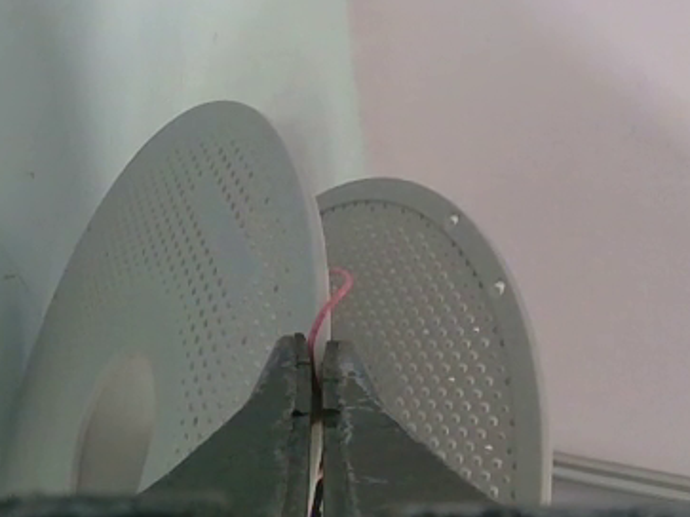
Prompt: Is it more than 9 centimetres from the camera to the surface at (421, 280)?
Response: yep

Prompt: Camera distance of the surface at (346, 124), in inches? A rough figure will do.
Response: 26 inches

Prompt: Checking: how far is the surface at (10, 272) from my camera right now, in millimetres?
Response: 288 millimetres

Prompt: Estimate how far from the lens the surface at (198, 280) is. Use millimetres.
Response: 194 millimetres

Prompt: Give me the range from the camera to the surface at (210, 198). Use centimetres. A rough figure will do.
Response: 20 centimetres

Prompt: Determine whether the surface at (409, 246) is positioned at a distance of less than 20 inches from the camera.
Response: yep

